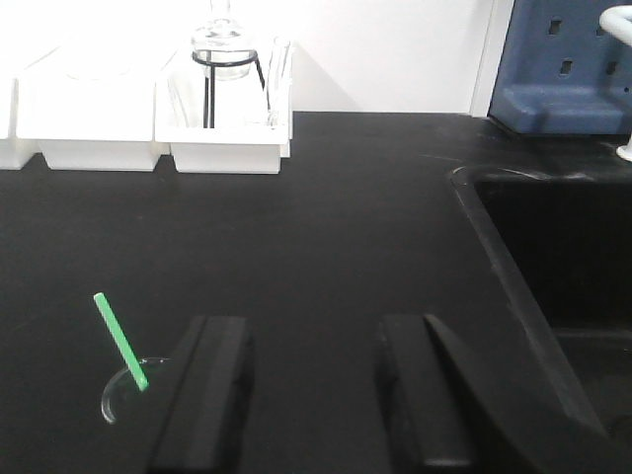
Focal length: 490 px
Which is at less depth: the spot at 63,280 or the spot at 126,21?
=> spot at 63,280
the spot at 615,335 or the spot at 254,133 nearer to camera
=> spot at 254,133
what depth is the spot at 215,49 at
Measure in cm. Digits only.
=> 57.3
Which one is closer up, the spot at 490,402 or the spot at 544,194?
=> spot at 490,402
